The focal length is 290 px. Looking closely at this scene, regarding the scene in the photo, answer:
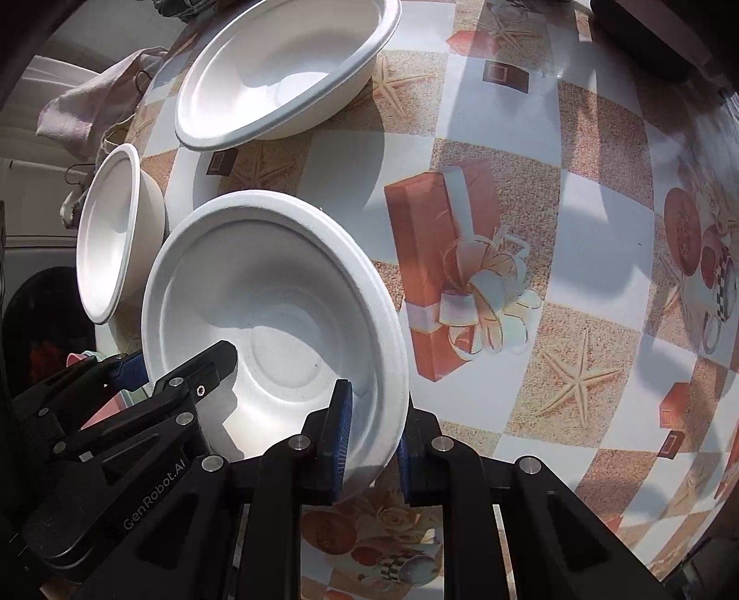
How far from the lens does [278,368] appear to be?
14.1cm

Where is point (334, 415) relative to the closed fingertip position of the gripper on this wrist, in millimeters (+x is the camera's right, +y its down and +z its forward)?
(-14, -3, -39)

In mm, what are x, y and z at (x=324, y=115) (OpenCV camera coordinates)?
(-23, -93, 108)

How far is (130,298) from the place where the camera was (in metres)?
0.177

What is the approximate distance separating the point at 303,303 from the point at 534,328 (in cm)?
10.7

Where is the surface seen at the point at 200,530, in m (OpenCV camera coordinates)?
(-0.037, 0.047, 0.040)

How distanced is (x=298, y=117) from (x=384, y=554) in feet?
0.824

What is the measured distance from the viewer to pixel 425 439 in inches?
3.18

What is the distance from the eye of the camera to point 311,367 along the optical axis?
0.447 ft

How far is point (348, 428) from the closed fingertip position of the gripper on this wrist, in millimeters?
36

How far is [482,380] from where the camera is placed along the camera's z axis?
11.8 cm

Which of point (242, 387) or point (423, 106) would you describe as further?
point (242, 387)

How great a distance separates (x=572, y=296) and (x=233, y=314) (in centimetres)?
16.7

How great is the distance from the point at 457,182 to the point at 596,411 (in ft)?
0.430

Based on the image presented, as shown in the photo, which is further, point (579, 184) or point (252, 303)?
point (252, 303)

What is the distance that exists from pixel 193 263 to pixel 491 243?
13.3 cm

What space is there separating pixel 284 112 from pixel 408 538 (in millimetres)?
225

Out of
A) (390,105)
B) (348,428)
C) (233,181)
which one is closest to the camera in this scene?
(348,428)

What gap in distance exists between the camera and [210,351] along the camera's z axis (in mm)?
121

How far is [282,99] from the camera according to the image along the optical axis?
127mm

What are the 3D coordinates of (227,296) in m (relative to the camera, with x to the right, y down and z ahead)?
(-0.074, -0.010, 0.133)

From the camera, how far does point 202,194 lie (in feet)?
0.482

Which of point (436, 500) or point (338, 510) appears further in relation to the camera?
point (338, 510)

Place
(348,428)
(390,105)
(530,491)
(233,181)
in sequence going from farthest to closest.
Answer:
(233,181), (390,105), (348,428), (530,491)

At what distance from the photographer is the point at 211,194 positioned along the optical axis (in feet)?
0.476

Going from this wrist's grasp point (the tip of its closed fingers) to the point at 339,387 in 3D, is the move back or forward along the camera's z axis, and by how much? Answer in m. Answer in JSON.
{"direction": "back", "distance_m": 0.022}

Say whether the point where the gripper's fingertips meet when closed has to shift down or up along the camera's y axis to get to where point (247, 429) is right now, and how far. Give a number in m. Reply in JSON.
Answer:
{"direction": "down", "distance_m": 0.024}
